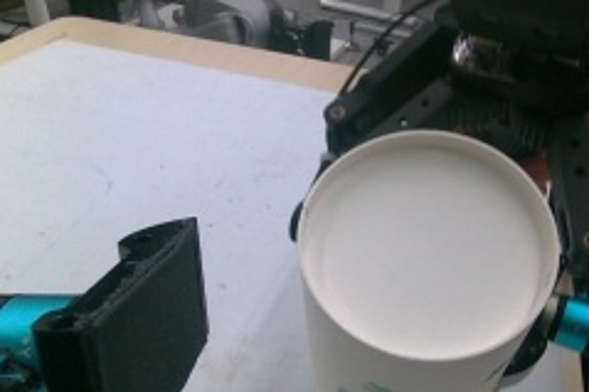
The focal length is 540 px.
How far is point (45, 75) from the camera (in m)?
0.48
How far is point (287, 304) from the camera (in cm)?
30.2
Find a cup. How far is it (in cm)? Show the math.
Location: (430, 235)
Edges: (306, 295), (548, 295)
Apparent size = 548 - 306 = 242 px
Physical size ≈ 4.8 cm
Depth = focal length × physical size / apparent size = 540 × 4.8 / 242 = 10.7 cm
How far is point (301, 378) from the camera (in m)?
0.27
